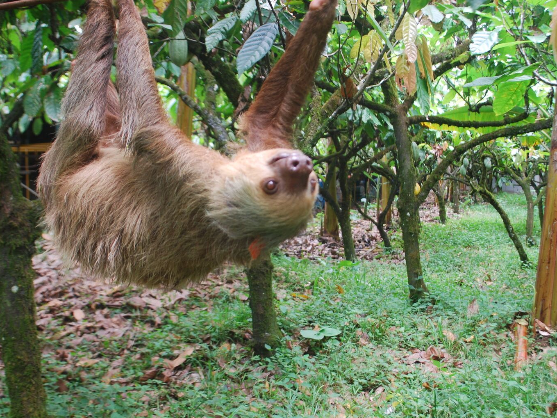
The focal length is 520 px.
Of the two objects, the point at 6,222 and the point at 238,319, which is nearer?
the point at 6,222

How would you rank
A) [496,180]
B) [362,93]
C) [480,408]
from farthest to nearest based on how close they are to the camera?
1. [496,180]
2. [362,93]
3. [480,408]

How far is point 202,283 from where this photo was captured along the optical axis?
25.7 feet

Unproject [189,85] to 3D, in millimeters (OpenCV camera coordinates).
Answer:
(-889, -1239, 5286)

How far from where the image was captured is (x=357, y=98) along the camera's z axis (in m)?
4.28

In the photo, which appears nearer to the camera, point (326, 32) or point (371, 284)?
point (326, 32)

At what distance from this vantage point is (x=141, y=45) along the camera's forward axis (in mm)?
2851

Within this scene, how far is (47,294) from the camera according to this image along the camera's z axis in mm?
6829

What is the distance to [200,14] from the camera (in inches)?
115

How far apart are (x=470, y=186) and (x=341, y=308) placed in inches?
264

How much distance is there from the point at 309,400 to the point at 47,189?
2.49m

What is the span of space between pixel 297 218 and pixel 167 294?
4785 mm

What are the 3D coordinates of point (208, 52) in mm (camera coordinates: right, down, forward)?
(-588, -1298, 4397)

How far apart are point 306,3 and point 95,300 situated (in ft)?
15.2

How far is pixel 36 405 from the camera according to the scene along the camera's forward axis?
2791 mm

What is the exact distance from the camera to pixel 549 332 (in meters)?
5.05

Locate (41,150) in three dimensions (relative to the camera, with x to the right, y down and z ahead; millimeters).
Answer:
(-6400, -1560, 14131)

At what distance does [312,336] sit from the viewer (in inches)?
208

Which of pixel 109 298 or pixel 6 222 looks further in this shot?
pixel 109 298

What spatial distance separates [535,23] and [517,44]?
1.16 m

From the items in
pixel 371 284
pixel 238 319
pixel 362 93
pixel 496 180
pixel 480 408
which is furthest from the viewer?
pixel 496 180

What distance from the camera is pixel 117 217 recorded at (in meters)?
3.11

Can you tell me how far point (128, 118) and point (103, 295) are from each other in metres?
4.59
